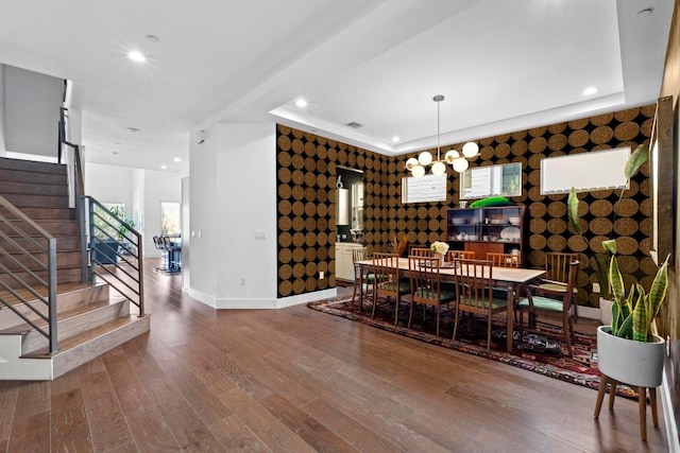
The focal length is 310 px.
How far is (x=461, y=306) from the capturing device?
327 cm

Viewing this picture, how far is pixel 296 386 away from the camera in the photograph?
2.36m

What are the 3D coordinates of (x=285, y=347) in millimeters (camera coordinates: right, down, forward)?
(-547, 1210, 3115)

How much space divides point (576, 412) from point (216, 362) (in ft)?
9.01

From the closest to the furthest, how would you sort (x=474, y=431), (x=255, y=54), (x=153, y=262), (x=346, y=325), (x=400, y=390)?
(x=474, y=431) < (x=400, y=390) < (x=255, y=54) < (x=346, y=325) < (x=153, y=262)

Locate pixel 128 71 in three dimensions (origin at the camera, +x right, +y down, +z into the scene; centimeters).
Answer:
(-223, -163, 328)

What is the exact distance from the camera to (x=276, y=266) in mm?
4691

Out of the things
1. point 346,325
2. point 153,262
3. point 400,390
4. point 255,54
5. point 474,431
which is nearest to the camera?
point 474,431

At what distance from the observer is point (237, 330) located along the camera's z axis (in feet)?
11.9

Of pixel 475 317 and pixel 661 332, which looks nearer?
pixel 661 332

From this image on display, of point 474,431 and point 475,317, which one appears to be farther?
point 475,317

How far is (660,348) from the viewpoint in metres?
1.74

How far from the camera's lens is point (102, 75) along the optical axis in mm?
3361

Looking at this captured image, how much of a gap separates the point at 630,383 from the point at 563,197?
3366 mm

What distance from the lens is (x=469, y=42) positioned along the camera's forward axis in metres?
2.85

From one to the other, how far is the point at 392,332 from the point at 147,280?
586cm

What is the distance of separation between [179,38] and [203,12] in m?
0.50

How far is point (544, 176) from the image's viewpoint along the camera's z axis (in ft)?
15.3

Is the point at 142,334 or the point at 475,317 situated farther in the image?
the point at 475,317

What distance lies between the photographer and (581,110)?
4164 millimetres

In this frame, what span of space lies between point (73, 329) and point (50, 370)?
1.71 feet

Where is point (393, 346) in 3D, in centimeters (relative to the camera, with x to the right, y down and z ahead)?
(54, 121, 315)

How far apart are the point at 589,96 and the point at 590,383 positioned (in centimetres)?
350
